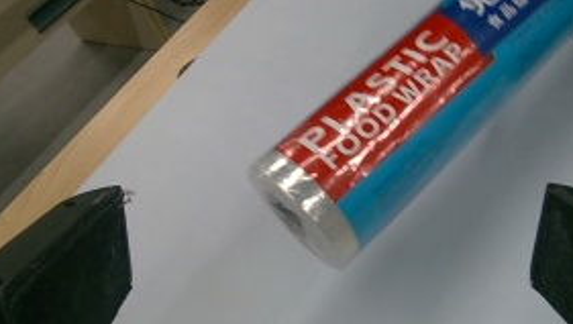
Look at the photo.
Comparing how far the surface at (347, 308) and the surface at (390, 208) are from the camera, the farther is the surface at (347, 308).
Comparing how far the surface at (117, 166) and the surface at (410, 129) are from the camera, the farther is the surface at (117, 166).
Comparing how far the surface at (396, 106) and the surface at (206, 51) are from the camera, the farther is the surface at (206, 51).
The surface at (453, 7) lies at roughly 8.0 in from the camera.
